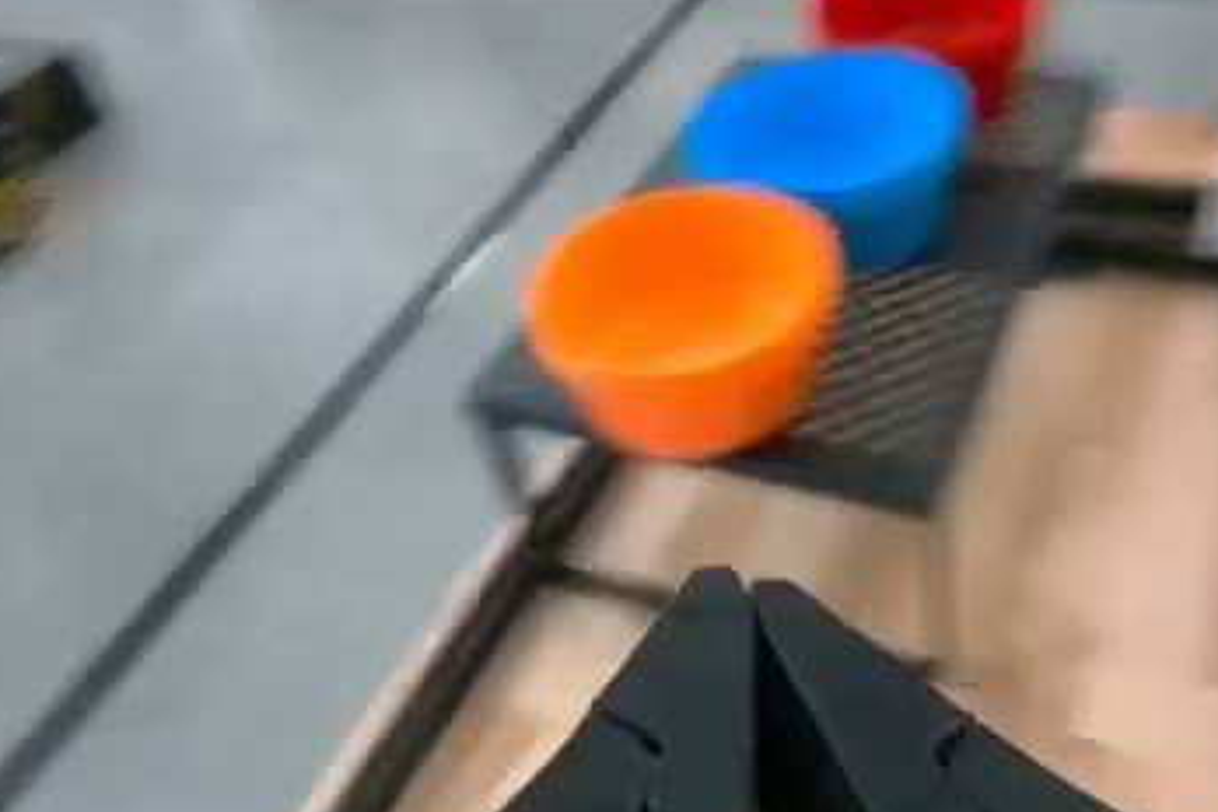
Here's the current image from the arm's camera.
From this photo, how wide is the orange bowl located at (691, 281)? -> 11.8 centimeters
